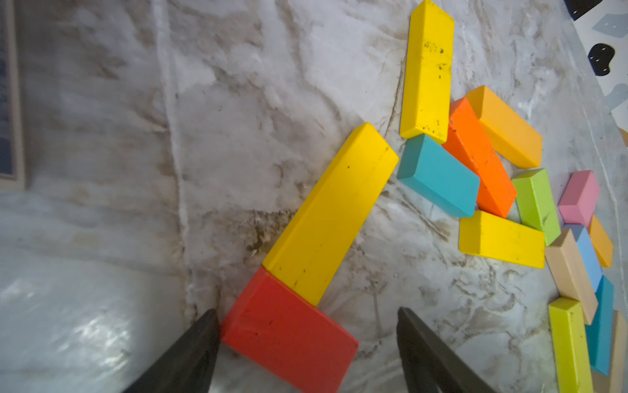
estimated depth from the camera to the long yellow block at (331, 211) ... 4.3 in.
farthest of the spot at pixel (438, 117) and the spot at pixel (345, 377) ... The spot at pixel (438, 117).
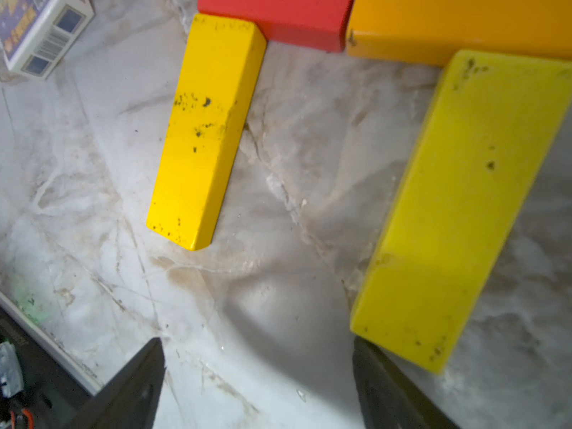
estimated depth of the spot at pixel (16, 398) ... 6.1 in.
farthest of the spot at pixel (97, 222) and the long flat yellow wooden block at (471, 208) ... The spot at pixel (97, 222).
